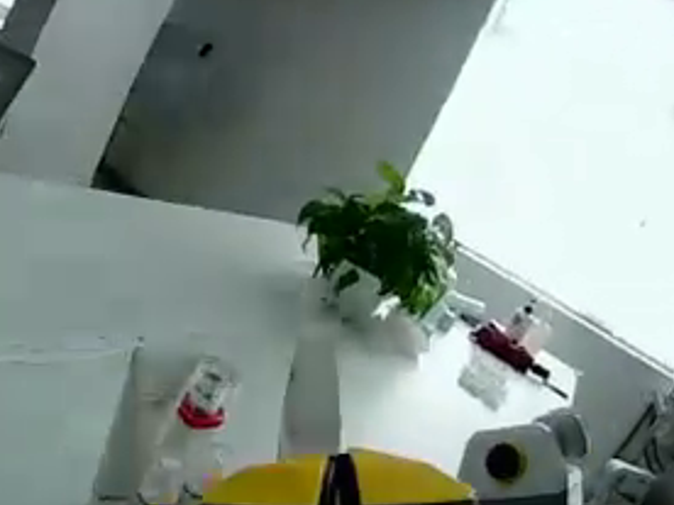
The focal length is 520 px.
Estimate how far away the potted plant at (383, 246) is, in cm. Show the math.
Physical span ~ 31.8 cm
Edges: (355, 194), (421, 316)
Apparent span = sqrt((421 - 355)**2 + (316 - 194)**2) = 139 px
Depth = focal length * physical span / apparent span = 520 * 31.8 / 139 = 119.0 cm
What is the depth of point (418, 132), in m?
2.71
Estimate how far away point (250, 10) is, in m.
3.37
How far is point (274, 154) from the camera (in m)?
3.13
